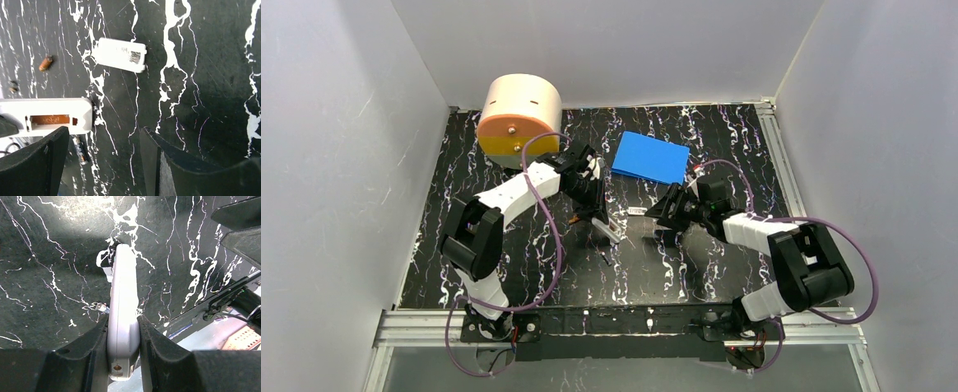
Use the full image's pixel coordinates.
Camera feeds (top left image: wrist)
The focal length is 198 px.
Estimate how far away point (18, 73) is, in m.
0.484
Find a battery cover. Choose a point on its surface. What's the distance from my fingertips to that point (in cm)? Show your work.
Where the fingertips would meet: pixel (102, 130), depth ≈ 14.9 cm
Battery cover: pixel (120, 54), depth ≈ 18.4 cm
Forward = object depth − fingertip depth = 18.4 − 14.9 = 3.5 cm
Right of the fingertips ≈ 1.5 cm
Down from the fingertips ≈ -6.7 cm
Distance = √(forward² + right² + down²) = √(3.5² + 1.5² + (-6.7)²) = 7.7 cm
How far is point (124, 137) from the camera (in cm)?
21.8
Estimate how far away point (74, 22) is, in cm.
23.5
